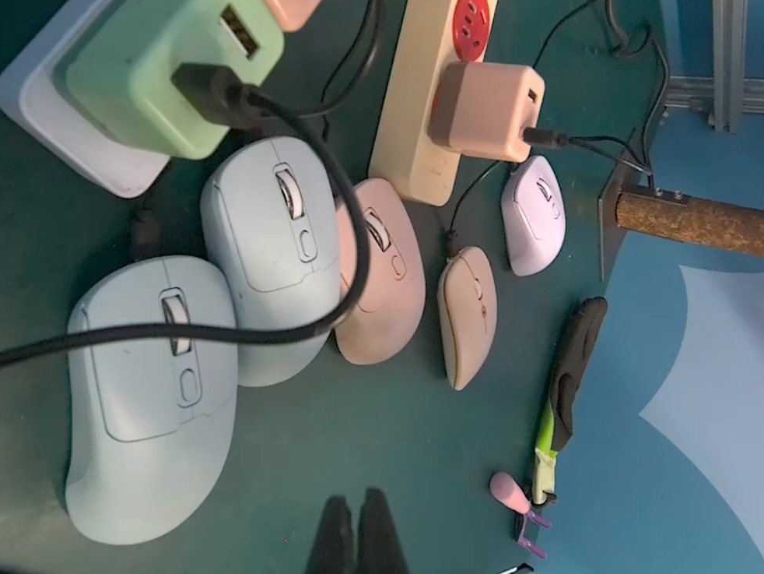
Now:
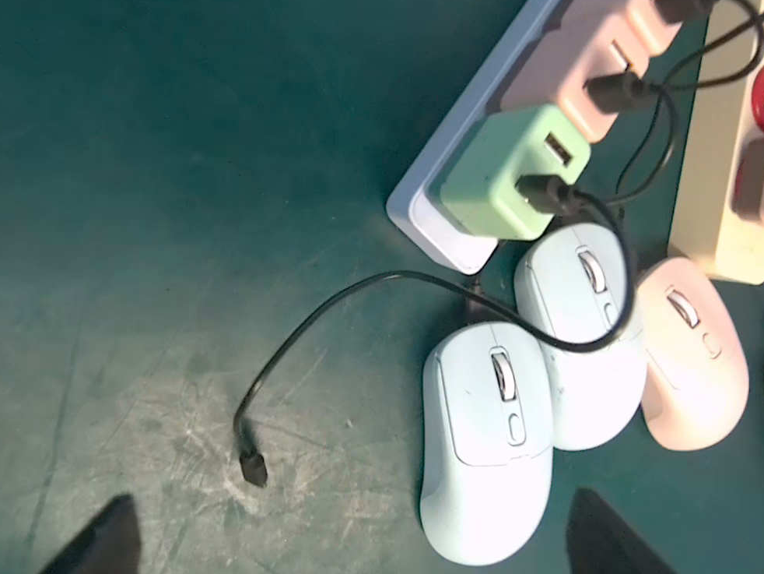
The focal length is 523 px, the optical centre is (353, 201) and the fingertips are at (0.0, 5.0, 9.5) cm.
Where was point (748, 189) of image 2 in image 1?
[441, 114]
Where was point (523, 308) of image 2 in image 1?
[209, 238]
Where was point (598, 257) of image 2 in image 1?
[298, 177]
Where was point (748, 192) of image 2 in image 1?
[441, 117]
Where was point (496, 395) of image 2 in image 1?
[166, 349]
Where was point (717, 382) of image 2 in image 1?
[401, 300]
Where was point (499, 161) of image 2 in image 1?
[149, 38]
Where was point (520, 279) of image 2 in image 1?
[207, 203]
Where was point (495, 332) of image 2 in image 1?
[169, 270]
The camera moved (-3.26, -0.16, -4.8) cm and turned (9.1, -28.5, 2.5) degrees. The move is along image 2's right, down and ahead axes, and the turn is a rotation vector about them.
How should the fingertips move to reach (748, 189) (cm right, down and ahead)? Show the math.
In image 1: (441, 114)
Lens distortion: small, but non-square pixels can throw off triangulation
Depth ≈ 26.5 cm
Right of the camera = (x - centre x) · depth / focal length = (748 - 353) · 26.5 / 523 = 20.0 cm
Down from the camera = (y - centre y) · depth / focal length = (189 - 201) · 26.5 / 523 = -0.6 cm
Offset = (right, down, depth) - fingertips = (20.0, -0.6, 26.5) - (0.0, 5.0, 9.5) = (20.0, -5.6, 17.0) cm
Would closing now pinch that exact spot? no
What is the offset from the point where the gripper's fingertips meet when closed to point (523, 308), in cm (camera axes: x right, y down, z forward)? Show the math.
In image 1: (209, 238)
Lens distortion: small
Without the rotation = (209, 238) rotated by (-9.1, 28.5, -2.5) degrees = (479, 325)
Parallax in x = 479 - 523 = -44 px
Pixels from centre = 479 - 353 = 126 px
Depth = (focal length · move right - pixels from centre · move ahead) / parallax = (523 · (-3.26) - 126 · (-4.8)) / (-44) = (-1704.98 - (-604.8)) / (-44) = -1100.18 / (-44) = 25.0 cm
Right of the camera ≈ 8.1 cm
Down from the camera ≈ 4.8 cm
Offset = (right, down, depth) - fingertips = (8.1, 4.8, 25.0) - (0.0, 5.0, 9.5) = (8.1, -0.2, 15.5) cm
Would closing now pinch that exact spot? no
